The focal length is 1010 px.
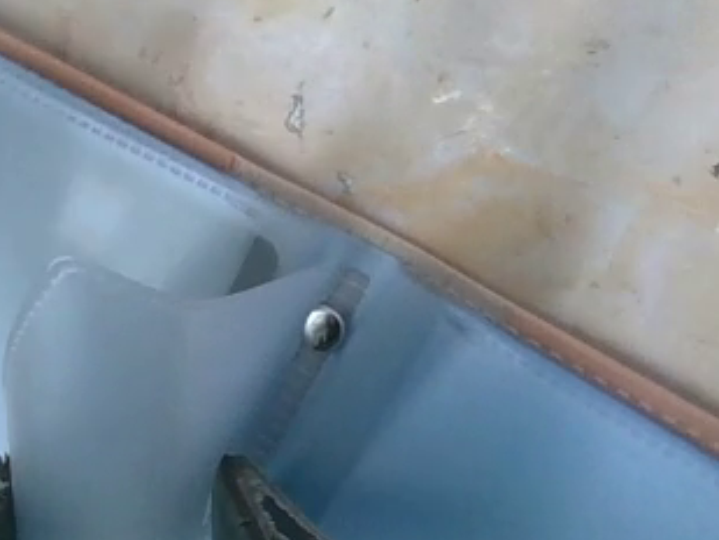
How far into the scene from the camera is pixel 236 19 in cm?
14.5

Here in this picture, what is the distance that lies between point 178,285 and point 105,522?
38 millimetres

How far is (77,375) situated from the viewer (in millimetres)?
149

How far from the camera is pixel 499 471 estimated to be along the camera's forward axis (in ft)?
0.47

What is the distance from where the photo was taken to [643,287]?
138 millimetres

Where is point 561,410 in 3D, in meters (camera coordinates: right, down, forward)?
(0.026, 0.019, 0.142)

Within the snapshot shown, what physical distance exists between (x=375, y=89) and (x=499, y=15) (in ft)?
0.06

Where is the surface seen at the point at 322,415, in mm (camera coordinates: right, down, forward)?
(-6, 21, 149)

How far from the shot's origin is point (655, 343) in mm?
138

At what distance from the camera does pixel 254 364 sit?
0.15m

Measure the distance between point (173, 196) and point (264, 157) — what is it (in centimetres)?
1.6

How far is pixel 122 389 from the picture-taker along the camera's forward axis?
0.15 meters

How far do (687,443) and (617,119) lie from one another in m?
0.04

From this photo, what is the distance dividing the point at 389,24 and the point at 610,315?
0.05m

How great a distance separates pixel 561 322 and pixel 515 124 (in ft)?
0.09

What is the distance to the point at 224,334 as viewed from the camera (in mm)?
145

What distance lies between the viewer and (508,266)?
5.57 inches

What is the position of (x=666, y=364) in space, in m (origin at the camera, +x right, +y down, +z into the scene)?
(0.038, 0.012, 0.138)
